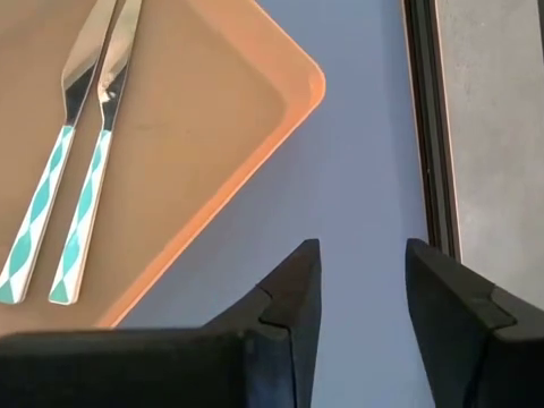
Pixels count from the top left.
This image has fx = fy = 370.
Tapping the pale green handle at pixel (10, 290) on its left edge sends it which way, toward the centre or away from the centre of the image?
toward the centre
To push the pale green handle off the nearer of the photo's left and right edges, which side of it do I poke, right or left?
right
